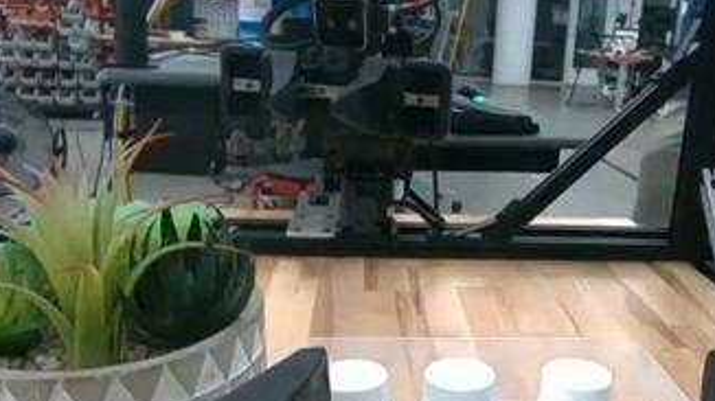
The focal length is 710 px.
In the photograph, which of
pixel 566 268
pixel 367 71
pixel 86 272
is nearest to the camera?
pixel 86 272

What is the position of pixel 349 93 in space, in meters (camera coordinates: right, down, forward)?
(-0.004, -0.085, 0.585)

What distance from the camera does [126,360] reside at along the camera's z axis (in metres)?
0.273

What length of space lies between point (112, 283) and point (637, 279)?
608 millimetres

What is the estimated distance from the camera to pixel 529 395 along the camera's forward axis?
0.465m

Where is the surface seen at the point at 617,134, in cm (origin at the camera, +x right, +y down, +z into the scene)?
(29.6, -7.5, 78.3)

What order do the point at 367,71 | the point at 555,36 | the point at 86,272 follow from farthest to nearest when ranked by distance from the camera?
the point at 555,36, the point at 367,71, the point at 86,272

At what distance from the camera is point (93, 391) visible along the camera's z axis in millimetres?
259

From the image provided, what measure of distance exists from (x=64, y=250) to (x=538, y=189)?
627mm

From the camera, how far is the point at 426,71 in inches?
22.95

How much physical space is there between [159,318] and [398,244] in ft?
1.709

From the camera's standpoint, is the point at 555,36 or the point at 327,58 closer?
the point at 327,58

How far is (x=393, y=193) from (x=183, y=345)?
1.700 ft

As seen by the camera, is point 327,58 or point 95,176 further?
point 327,58

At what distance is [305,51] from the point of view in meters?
0.608

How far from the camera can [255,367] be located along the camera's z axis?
1.017 ft

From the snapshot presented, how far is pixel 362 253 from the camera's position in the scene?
790 mm

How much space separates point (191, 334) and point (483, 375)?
0.506ft

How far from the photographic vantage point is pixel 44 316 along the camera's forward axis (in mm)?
281

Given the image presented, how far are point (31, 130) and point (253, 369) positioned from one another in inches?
160.93

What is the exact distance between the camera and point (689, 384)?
50.5 centimetres

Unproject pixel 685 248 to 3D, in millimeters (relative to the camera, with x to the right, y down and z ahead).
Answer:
(389, 56, 796)
